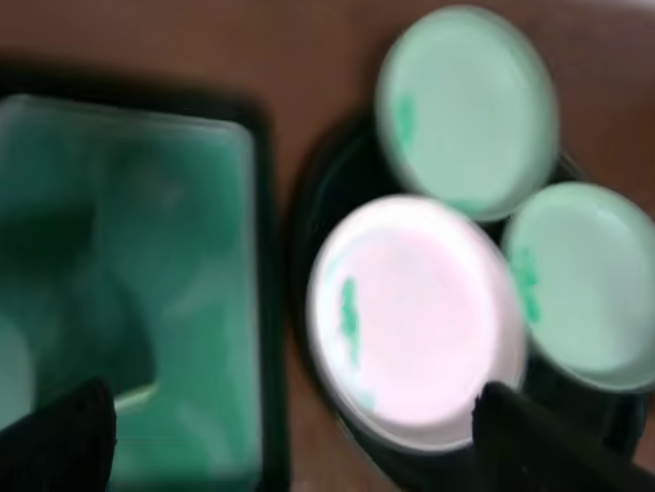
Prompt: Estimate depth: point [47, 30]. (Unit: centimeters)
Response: 30.6 cm.

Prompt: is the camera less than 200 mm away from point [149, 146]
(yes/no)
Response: No.

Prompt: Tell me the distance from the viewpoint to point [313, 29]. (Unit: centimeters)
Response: 41.1 cm.

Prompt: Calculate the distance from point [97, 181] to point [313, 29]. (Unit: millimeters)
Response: 246 mm.

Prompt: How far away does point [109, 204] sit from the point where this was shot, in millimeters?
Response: 284 mm.

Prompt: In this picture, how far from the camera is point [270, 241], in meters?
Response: 0.319 m.

